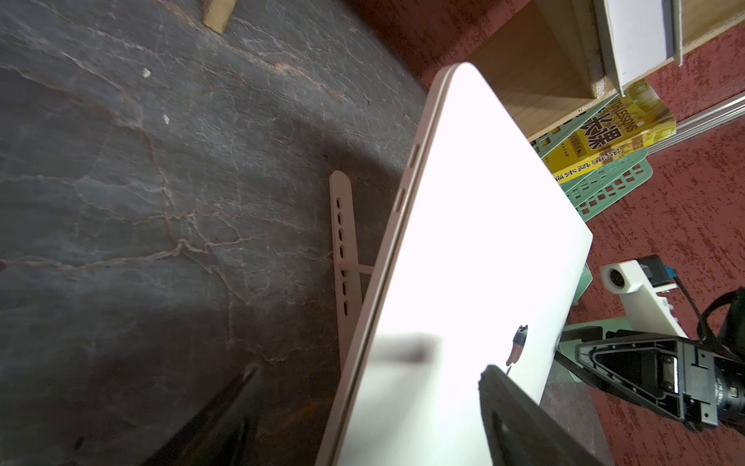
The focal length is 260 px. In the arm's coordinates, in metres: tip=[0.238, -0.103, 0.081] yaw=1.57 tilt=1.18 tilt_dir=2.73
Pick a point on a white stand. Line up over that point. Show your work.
White stand: at (347, 269)
Spot straight below the gripper: (370, 379)
Error right in the image: about 0.045 m (measured parallel to the ground, though from here the point appears left of the landing spot)
Error up in the image: about 0.077 m
Image right, in the arm's axes = (cos(yaw), sin(yaw)) = (cos(1.57), sin(1.57)) = (0.001, 1.000)
Image up, in the arm's axes = (-sin(yaw), cos(yaw)) = (-1.000, 0.001)
Move = error right * image right + error up * image up = 0.045 * (0.001, 1.000) + 0.077 * (-1.000, 0.001) = (-0.077, 0.045) m
Goal = tip + move = (0.238, -0.103) + (-0.077, 0.045) = (0.161, -0.058) m
Distance to move = sqrt((-0.077)^2 + 0.045^2) = 0.089 m
Lined up before moving (within 0.02 m)? 0.089 >= 0.02, so no
